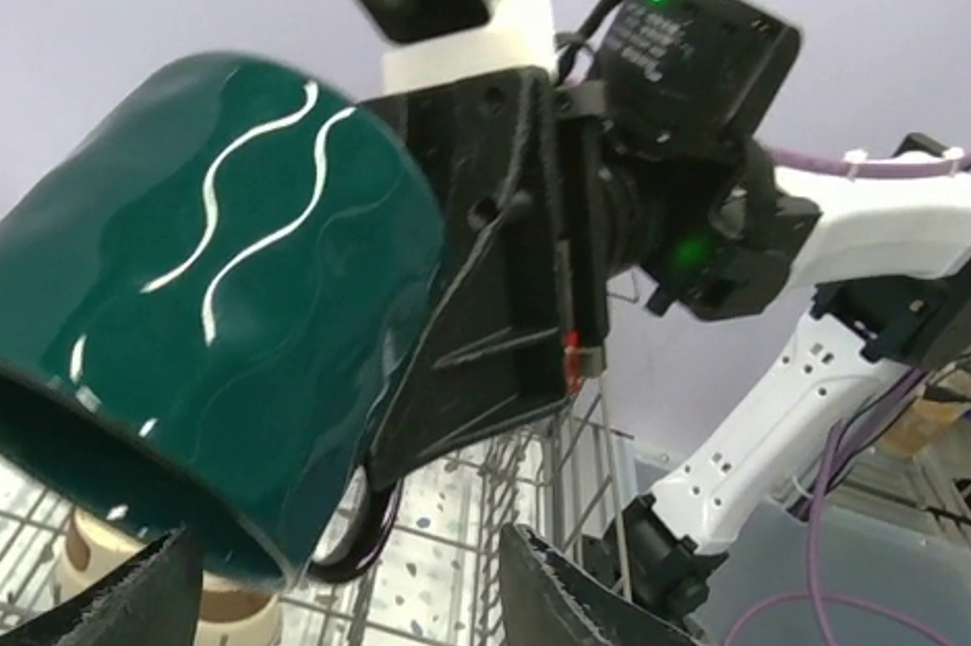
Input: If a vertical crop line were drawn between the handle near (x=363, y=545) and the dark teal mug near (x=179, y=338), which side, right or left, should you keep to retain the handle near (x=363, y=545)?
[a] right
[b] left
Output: a
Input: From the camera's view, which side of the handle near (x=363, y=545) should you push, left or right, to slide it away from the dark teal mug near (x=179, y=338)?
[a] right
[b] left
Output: b
